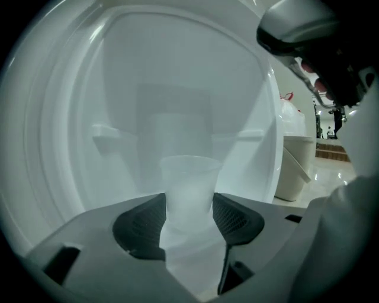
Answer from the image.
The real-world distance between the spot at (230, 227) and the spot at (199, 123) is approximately 230 mm.
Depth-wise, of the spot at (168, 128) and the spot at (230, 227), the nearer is the spot at (230, 227).
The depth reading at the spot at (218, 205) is 79 mm.
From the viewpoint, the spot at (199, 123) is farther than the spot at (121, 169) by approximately 71 mm.
